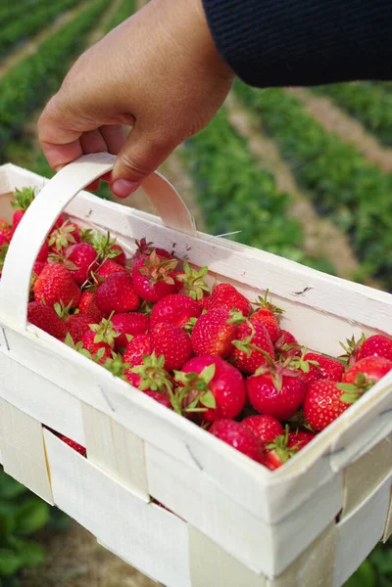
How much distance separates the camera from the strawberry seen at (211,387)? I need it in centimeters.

52.4 cm.

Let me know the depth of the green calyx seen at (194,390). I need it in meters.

0.520 m.

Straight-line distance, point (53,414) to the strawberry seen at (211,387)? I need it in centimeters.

8.6 cm.

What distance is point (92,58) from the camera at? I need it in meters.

0.518 m.

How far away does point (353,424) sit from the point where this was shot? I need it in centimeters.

47.1 cm.

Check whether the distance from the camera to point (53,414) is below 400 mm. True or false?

False.

